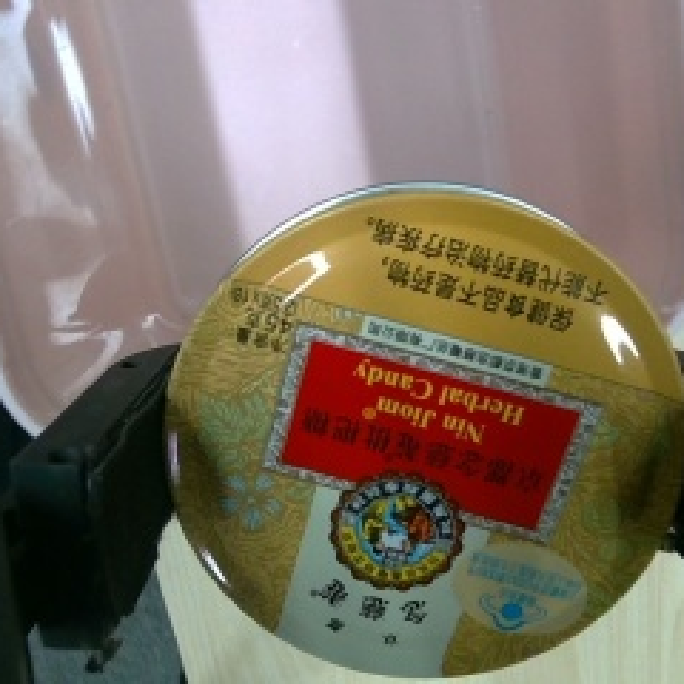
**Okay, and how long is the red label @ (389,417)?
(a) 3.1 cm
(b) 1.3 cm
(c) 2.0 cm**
a

